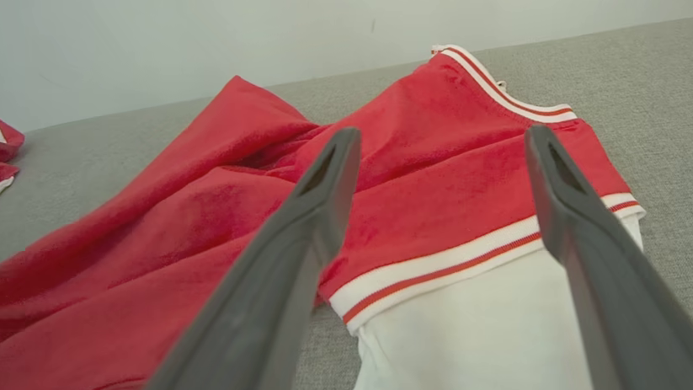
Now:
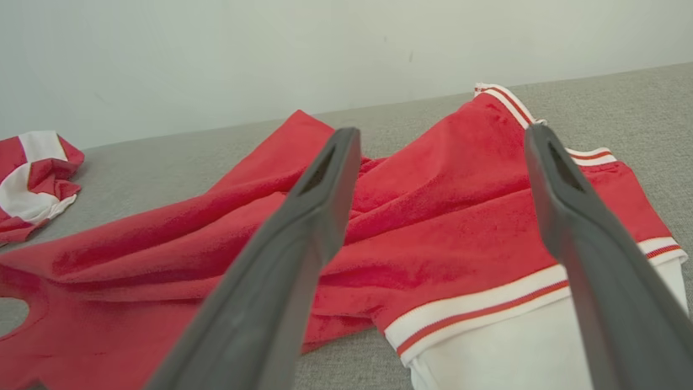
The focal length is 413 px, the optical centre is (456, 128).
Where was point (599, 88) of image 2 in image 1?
[562, 48]
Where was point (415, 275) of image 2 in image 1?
[364, 240]
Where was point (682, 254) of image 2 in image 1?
[640, 210]
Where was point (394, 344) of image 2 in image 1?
[340, 312]
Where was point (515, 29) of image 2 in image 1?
out of view
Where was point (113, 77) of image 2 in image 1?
[53, 52]
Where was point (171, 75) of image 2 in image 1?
[116, 49]
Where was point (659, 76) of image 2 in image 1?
[622, 35]
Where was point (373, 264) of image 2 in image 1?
hidden
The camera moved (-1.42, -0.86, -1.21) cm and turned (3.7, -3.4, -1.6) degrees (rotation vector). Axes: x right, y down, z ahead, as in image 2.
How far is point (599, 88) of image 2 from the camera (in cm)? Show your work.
Match in image 1: (562, 48)
Lens distortion: small
With the camera's turn undone = (562, 48) rotated by (-3.7, 3.4, 1.6) degrees = (589, 78)
Shift in x = 589 − 599 = -10 px
Pixels from centre = 589 − 456 = 133 px
Depth = (focal length × move right − pixels from centre × move ahead) ÷ shift = (413 × (-1.42) − 133 × (-1.21)) ÷ (-10) = (-586.46 − (-160.93)) ÷ (-10) = -425.53 ÷ (-10) = 42.6 cm
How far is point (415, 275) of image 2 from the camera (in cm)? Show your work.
Match in image 1: (364, 240)
Lens distortion: small
With the camera's turn undone = (364, 240) rotated by (-3.7, 3.4, 1.6) degrees = (384, 265)
Shift in x = 384 − 415 = -31 px
Pixels from centre = 384 − 456 = -72 px
Depth = (focal length × move right − pixels from centre × move ahead) ÷ shift = (413 × (-1.42) − (-72) × (-1.21)) ÷ (-31) = (-586.46 − 87.12) ÷ (-31) = -673.58 ÷ (-31) = 21.7 cm
